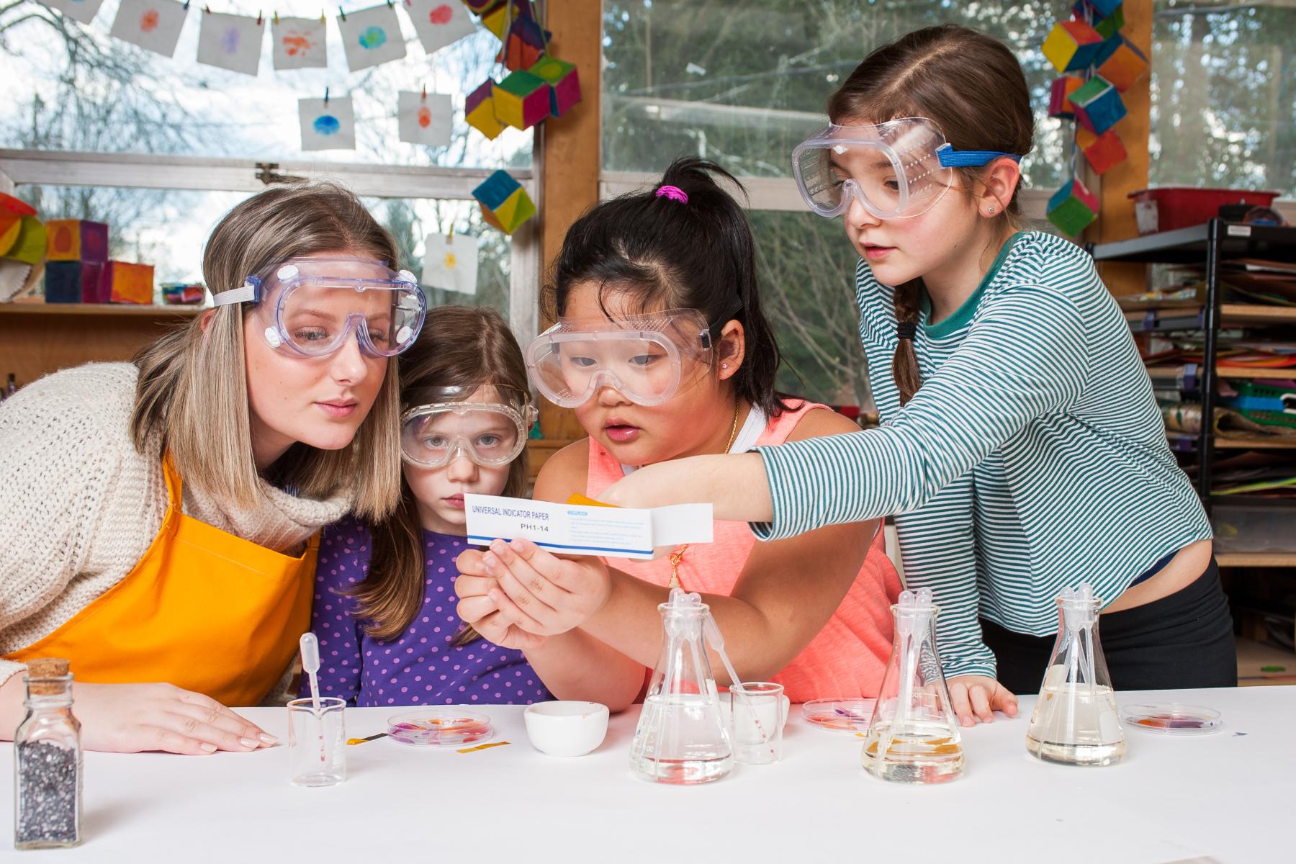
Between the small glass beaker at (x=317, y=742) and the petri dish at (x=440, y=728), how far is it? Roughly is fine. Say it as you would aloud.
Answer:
Seventeen centimetres
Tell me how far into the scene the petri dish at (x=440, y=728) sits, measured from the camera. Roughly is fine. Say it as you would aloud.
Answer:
One hundred fifty-six centimetres
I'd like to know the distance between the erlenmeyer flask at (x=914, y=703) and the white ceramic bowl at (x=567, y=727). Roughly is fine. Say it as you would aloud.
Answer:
Twenty-eight centimetres
